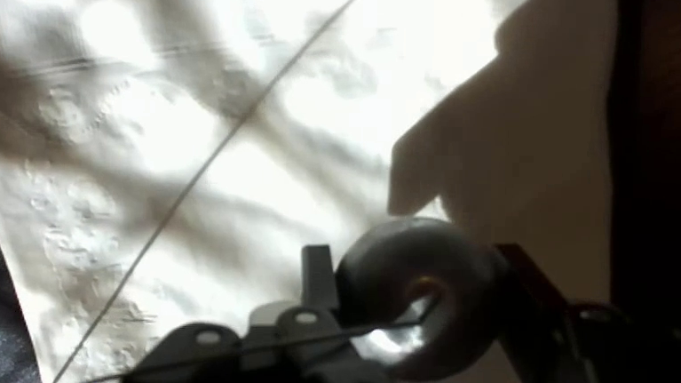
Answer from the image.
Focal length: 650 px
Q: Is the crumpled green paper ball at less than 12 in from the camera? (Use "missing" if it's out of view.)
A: missing
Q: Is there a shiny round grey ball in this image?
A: yes
